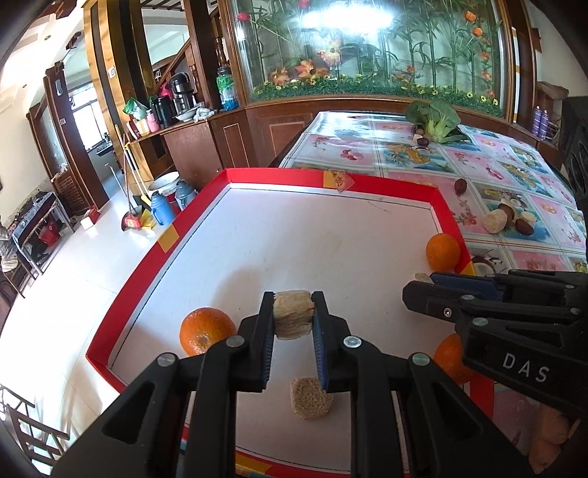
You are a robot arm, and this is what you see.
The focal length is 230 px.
From the lens, the spot at [162, 113] is about 1148 millimeters away.
From the viewpoint of this photo, the spot at [120, 286] is 1237 millimeters away.
The camera is separated from the spot at [357, 102] by 1054 millimeters.
